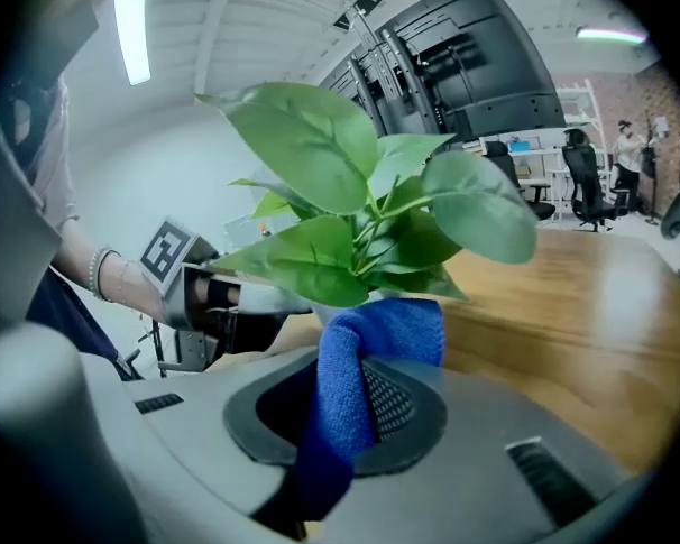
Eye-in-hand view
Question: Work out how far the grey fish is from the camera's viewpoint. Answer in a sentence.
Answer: I don't see any grey fish in this image.

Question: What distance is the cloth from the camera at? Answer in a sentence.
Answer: The cloth sits 4.1 in from the camera.

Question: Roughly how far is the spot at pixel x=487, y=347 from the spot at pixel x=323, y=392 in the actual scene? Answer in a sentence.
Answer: The estimated distance from the spot at pixel x=323, y=392 to the spot at pixel x=487, y=347 is 5.7 in.

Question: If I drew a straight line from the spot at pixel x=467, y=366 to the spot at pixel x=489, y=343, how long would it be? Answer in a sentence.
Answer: The spot at pixel x=467, y=366 and the spot at pixel x=489, y=343 sit about 1.3 in from each other.

